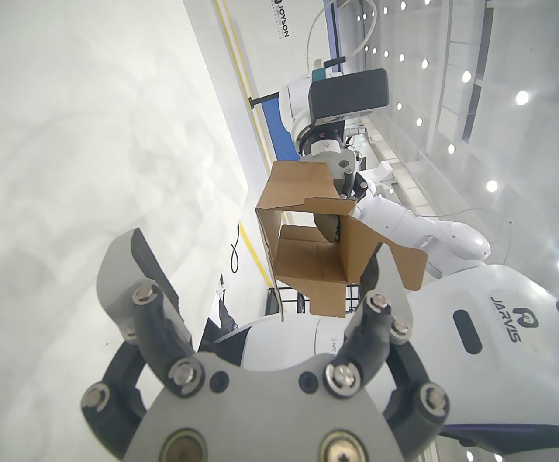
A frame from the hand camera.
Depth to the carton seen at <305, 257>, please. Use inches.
About 9.7 inches.

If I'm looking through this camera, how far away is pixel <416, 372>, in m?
About 0.066 metres.

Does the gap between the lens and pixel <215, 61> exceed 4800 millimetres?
No.

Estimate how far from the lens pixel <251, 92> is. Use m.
About 2.729 metres.

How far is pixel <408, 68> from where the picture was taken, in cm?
About 444.8 centimetres.

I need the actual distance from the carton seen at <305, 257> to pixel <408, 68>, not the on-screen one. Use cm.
About 649.9 centimetres.

